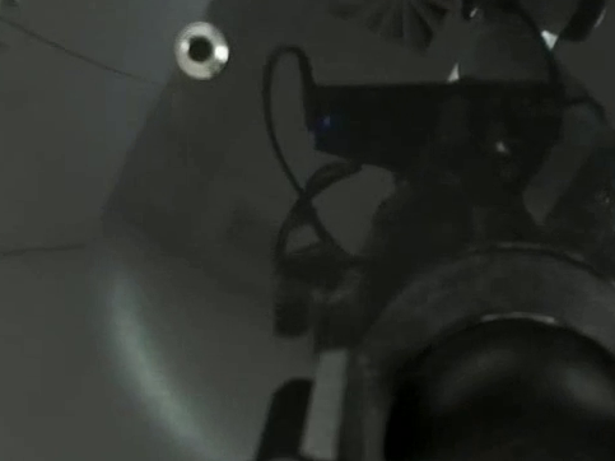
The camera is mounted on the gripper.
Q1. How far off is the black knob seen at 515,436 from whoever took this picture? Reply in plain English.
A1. Along the camera's viewing axis, the black knob seen at 515,436 is 14 cm out.

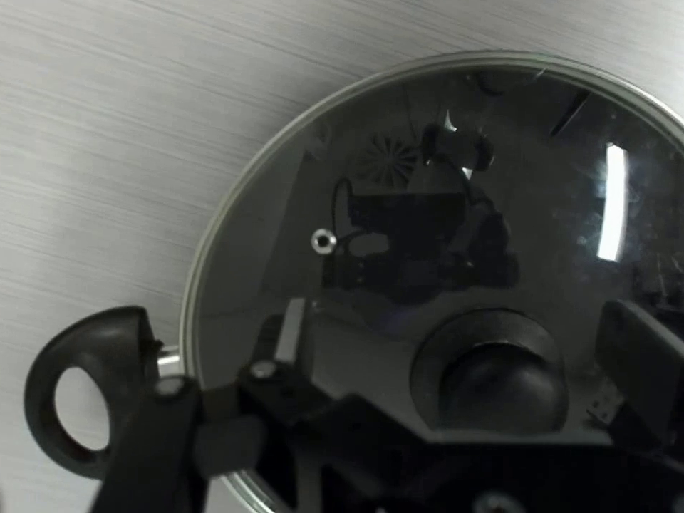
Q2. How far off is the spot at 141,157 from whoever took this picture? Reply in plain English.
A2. Along the camera's viewing axis, the spot at 141,157 is 33 cm out.

